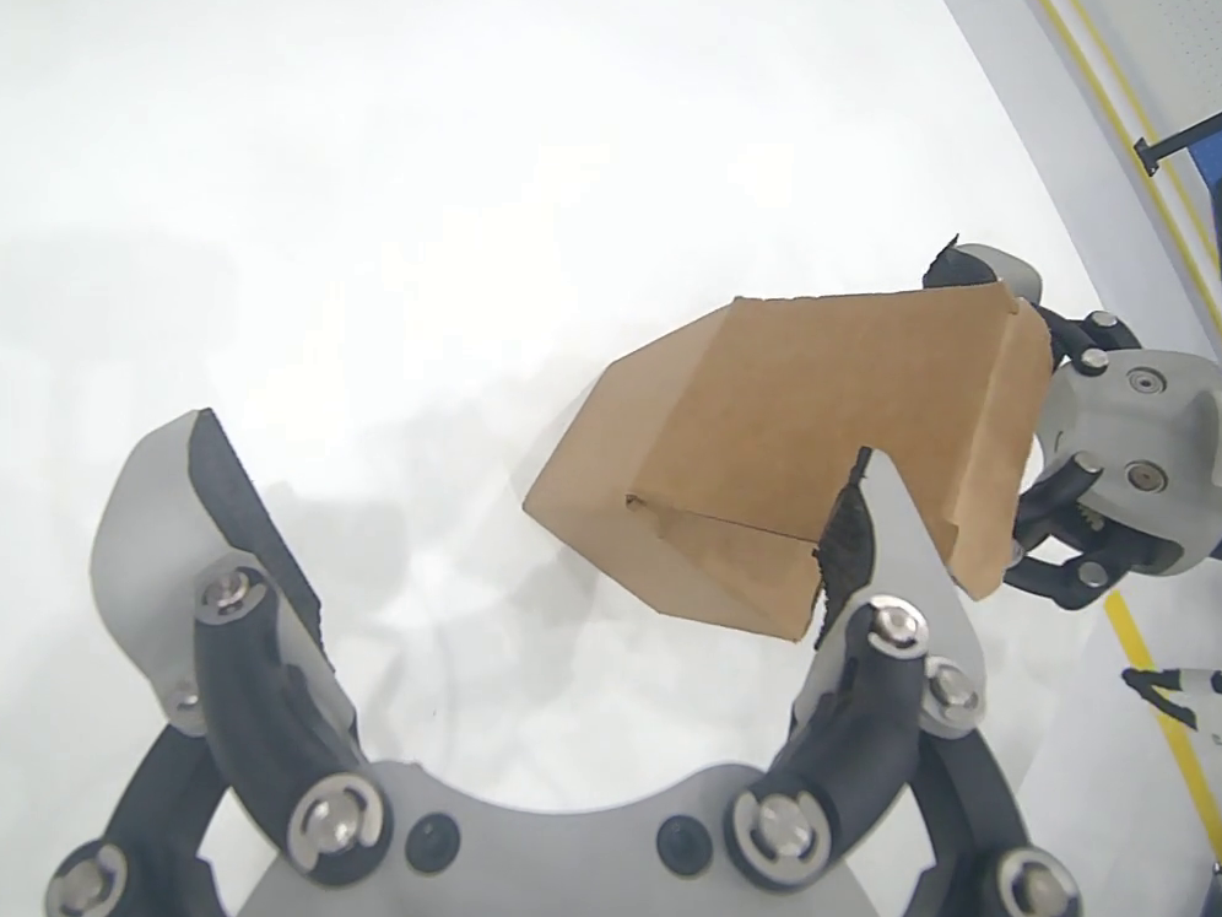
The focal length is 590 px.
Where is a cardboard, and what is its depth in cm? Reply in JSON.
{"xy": [902, 379], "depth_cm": 13.4}
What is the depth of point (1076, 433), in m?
0.186
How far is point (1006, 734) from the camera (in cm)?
34.6
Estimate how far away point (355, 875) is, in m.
0.053
